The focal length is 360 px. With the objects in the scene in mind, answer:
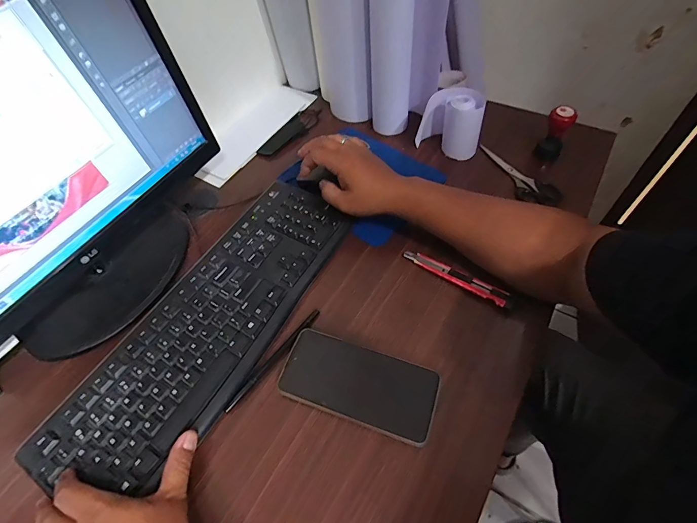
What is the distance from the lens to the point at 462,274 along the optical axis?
1.491ft

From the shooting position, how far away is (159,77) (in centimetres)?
41.6

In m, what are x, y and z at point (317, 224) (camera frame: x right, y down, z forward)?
(-0.043, -0.051, 0.505)

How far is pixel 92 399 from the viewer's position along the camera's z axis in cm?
39.2

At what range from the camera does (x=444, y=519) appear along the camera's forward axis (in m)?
0.324

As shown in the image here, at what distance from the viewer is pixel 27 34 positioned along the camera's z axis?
0.311 meters

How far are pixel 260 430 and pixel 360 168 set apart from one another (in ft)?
1.063

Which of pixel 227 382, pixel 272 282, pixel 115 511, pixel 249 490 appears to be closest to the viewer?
pixel 115 511

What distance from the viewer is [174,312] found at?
444 mm

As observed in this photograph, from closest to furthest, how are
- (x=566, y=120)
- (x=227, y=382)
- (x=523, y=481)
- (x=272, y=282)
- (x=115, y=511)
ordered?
1. (x=115, y=511)
2. (x=227, y=382)
3. (x=272, y=282)
4. (x=566, y=120)
5. (x=523, y=481)

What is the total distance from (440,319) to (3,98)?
477mm

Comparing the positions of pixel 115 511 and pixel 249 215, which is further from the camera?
pixel 249 215

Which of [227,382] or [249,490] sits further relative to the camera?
[227,382]

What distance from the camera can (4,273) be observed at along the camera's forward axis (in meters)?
0.363

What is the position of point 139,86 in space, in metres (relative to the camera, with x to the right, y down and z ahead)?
(-0.231, -0.193, 0.402)

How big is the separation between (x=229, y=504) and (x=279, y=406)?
9.6 centimetres

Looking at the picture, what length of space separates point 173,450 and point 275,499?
109 millimetres

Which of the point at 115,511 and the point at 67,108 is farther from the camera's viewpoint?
the point at 67,108

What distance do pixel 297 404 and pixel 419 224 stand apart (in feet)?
0.856

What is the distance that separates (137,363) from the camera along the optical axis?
41.2cm

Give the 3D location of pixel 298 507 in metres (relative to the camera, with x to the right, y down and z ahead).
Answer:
(-0.047, 0.232, 0.344)

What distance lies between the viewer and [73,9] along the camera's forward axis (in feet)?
1.085

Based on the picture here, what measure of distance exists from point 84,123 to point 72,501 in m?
0.353
